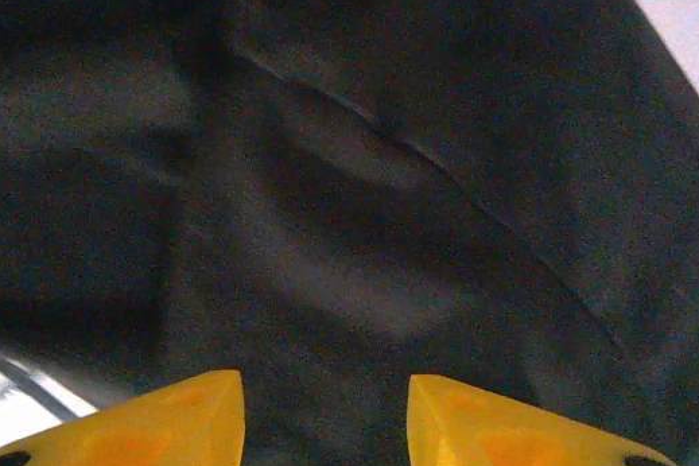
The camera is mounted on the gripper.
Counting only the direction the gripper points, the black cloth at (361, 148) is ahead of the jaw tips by 0.083 m.
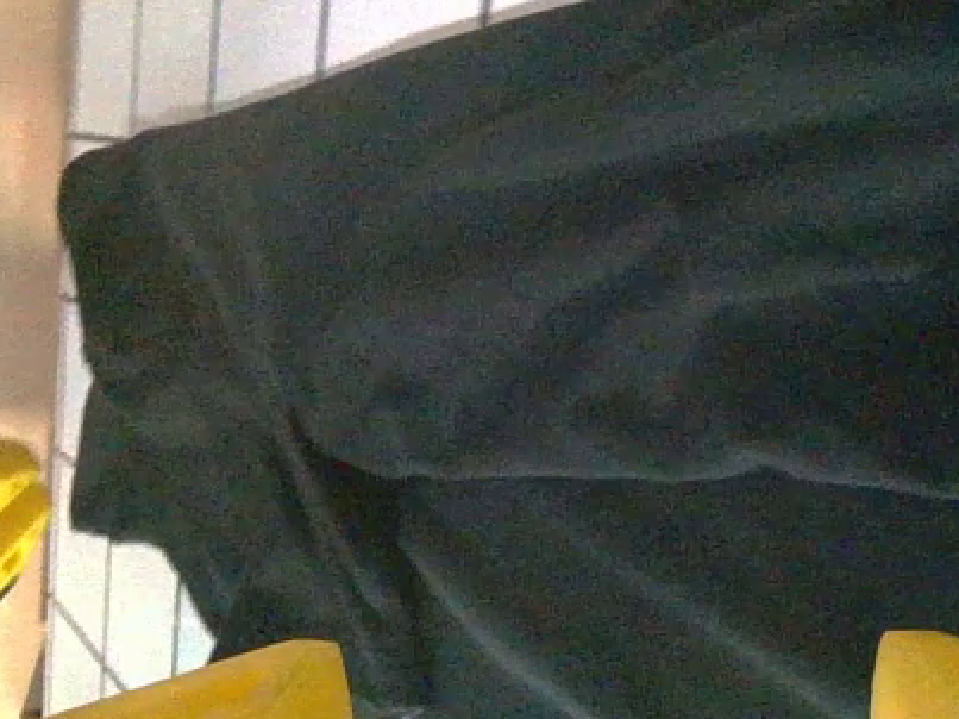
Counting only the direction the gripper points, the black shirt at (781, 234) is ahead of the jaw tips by 0.123 m.
